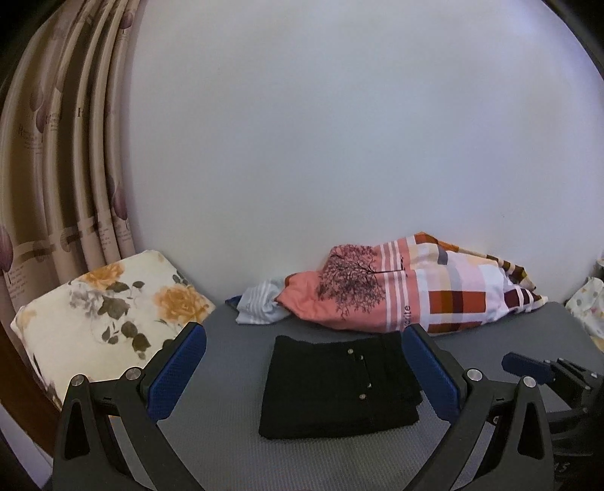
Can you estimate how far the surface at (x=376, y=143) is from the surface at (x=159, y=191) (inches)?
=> about 29.1 inches
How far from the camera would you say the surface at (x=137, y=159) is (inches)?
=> about 27.0 inches
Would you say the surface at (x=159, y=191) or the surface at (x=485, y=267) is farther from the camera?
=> the surface at (x=159, y=191)
